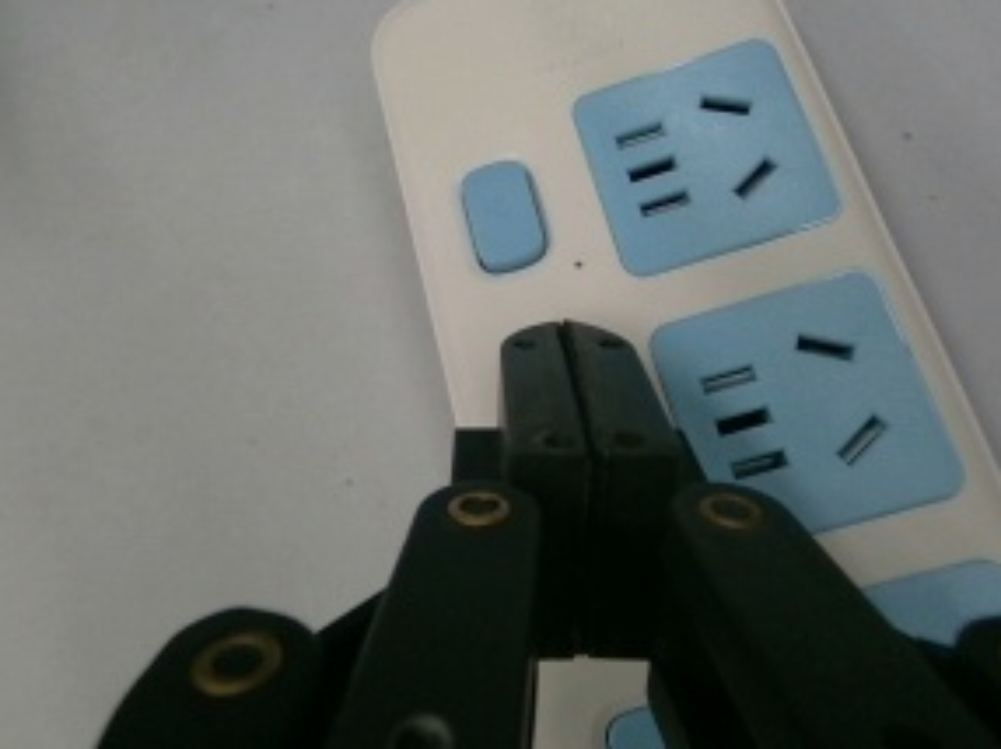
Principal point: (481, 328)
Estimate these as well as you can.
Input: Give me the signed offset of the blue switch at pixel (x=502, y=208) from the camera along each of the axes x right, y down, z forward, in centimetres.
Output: (0.3, -1.9, 12.4)
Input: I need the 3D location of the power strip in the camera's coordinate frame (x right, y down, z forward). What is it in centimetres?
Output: (2.5, -2.0, 12.0)
